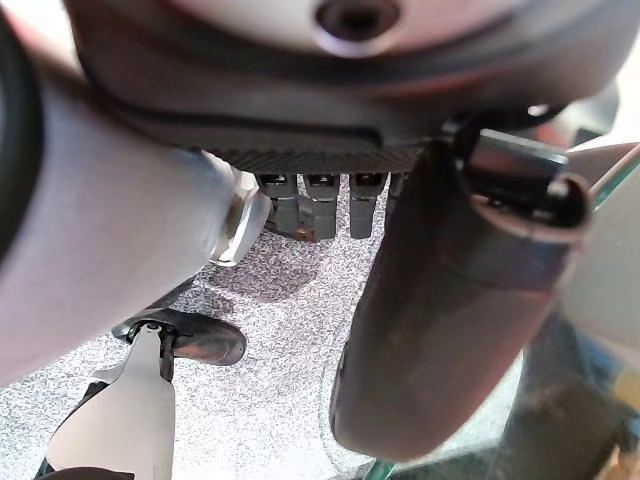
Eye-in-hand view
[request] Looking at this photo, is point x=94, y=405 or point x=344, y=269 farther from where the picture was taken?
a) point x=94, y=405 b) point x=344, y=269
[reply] b
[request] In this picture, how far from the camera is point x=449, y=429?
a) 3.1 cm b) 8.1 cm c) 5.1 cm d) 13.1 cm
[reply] b
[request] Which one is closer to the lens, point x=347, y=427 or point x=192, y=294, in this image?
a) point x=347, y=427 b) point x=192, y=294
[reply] a
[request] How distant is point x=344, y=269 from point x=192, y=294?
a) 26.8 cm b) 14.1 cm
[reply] a
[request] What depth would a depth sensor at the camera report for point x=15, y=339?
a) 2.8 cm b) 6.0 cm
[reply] b
